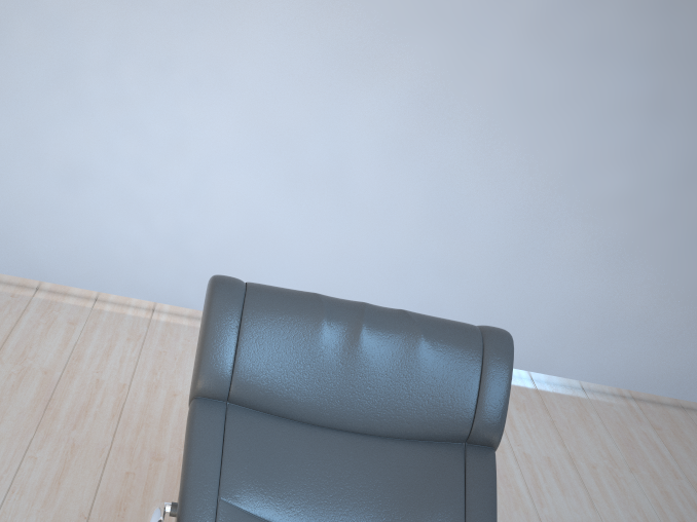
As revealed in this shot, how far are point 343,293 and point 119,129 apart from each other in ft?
3.82

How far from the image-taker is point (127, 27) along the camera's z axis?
3507 mm

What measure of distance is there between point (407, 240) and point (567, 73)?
36.8 inches

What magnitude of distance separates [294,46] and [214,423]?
1994 millimetres

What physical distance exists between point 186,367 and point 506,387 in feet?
5.87

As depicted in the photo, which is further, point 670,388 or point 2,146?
point 670,388

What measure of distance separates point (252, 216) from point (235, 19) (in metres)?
0.80

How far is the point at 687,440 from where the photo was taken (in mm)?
4013

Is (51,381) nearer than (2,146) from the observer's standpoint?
Yes

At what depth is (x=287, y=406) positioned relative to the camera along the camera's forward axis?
6.69 ft

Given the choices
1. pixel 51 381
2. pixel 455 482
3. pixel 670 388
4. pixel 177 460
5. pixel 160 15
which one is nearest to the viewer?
pixel 455 482

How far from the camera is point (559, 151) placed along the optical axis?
12.5 ft

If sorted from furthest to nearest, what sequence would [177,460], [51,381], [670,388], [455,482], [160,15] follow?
1. [670,388]
2. [160,15]
3. [51,381]
4. [177,460]
5. [455,482]

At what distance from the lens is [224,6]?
3.50 metres

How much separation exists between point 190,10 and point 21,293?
1380 millimetres

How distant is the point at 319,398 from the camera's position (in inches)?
80.8

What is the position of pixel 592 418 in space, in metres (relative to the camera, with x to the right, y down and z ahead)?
(1.07, 0.69, 3.99)

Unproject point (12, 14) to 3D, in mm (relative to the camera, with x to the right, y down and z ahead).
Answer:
(-1273, -933, 3462)

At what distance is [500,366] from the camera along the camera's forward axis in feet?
6.93

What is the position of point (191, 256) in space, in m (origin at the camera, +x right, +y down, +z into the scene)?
(-0.67, -0.02, 3.87)

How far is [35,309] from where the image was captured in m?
3.72

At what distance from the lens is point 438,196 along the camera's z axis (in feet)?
12.6
